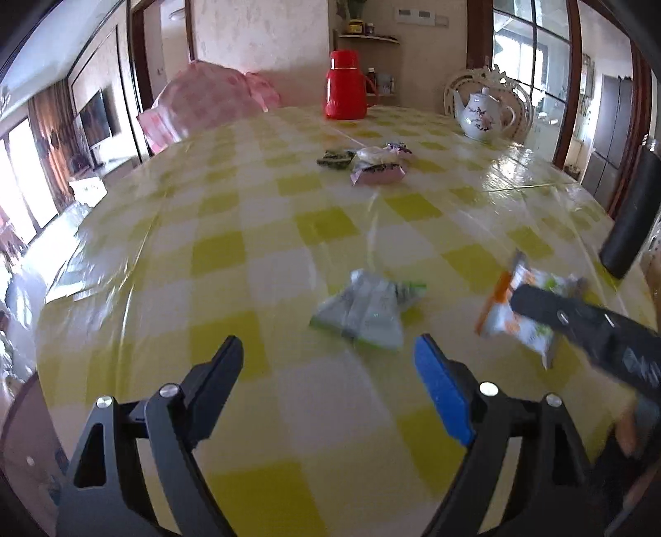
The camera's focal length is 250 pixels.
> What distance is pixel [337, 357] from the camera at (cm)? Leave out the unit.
15.3
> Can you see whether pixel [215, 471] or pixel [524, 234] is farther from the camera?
pixel [524, 234]
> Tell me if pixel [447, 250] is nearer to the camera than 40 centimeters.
Yes.
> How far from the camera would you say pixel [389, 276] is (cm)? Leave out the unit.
20.3
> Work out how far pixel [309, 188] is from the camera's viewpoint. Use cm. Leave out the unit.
32.0
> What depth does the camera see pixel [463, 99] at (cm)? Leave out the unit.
105.2
